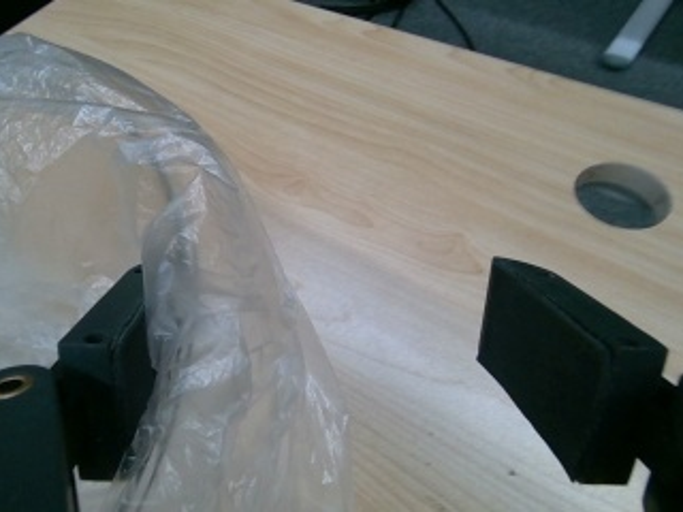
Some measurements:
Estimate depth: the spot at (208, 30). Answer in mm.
407

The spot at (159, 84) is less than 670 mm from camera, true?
yep

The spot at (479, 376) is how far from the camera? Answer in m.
0.233

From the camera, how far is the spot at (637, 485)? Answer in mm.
207

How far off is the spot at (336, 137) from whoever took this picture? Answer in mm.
325

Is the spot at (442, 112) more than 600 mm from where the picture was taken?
nope

